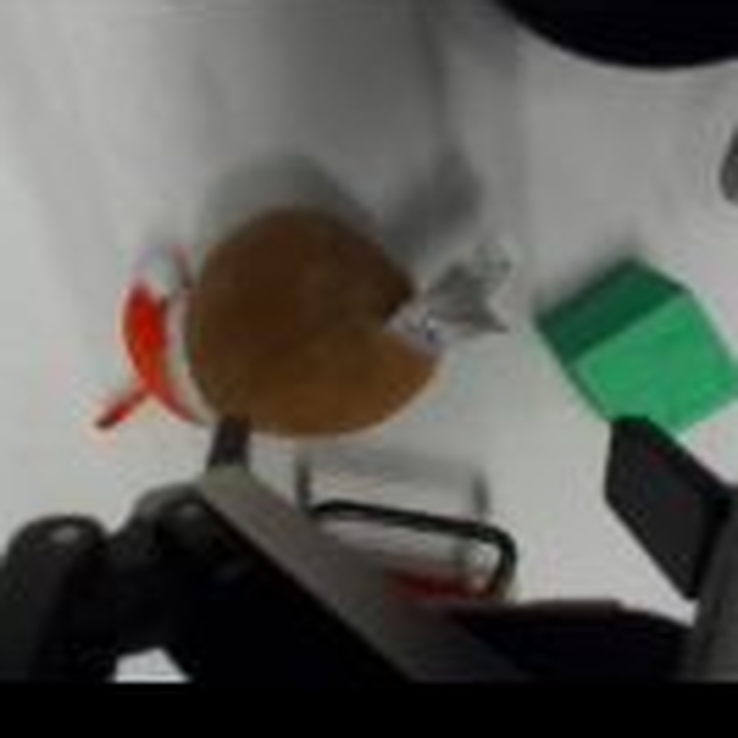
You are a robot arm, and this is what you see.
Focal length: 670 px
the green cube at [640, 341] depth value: 11.6 inches
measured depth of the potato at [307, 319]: 10.0 inches
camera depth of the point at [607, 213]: 12.8 inches
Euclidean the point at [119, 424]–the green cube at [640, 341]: 9.9 inches
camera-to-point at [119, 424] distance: 13.5 inches
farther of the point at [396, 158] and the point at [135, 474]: the point at [135, 474]
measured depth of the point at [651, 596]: 16.1 inches
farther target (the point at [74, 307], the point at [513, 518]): the point at [513, 518]
